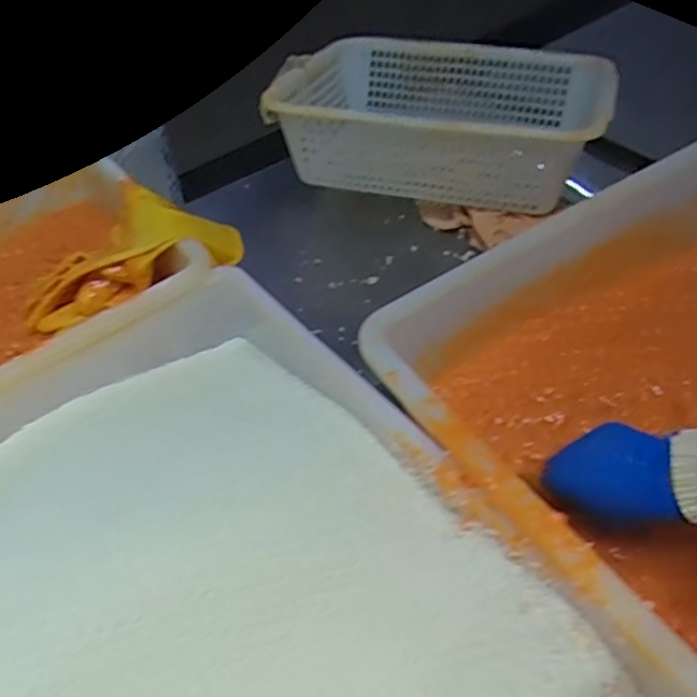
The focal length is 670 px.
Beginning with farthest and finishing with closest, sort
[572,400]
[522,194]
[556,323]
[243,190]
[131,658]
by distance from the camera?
[243,190] > [522,194] > [556,323] > [572,400] > [131,658]

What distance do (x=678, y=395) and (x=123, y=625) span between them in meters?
0.548

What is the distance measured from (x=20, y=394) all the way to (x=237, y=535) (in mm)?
293

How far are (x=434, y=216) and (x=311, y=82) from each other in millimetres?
292

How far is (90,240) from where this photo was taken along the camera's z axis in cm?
91.0

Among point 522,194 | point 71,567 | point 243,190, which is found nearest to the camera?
point 71,567

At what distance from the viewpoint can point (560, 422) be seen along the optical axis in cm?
63.1

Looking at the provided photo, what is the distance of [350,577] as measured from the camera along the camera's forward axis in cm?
48.0

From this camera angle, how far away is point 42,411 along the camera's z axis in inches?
25.84

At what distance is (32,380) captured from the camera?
643 millimetres

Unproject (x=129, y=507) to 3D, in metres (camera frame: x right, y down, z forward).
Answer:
(-0.177, 0.128, 0.540)

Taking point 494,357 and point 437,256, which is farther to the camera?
point 437,256

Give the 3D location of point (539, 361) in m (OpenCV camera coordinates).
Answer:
(0.194, 0.014, 0.681)

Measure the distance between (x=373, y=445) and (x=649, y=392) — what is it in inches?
11.82

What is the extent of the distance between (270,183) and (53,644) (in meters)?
0.752

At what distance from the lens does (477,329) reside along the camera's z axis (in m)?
0.675

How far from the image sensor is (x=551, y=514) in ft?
1.460

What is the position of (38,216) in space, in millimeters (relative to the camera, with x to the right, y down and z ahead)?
(-418, -178, 901)

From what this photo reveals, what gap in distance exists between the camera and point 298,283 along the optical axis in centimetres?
88.1

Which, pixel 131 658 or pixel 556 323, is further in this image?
pixel 556 323

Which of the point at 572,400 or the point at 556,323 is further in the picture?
the point at 556,323

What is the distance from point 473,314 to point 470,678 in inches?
13.44

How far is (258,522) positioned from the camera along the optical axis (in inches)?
19.60
